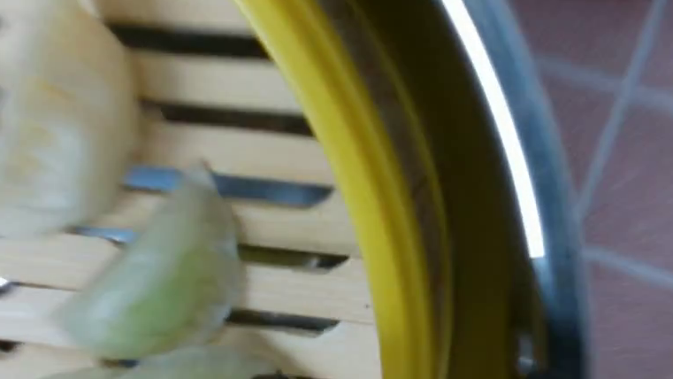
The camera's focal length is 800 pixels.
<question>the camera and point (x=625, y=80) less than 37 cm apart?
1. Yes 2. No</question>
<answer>1.</answer>
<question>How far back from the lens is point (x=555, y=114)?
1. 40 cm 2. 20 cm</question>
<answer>2.</answer>
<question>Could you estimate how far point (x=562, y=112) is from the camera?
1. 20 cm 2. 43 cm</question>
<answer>1.</answer>
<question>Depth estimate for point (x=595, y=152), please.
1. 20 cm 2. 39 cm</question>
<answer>1.</answer>
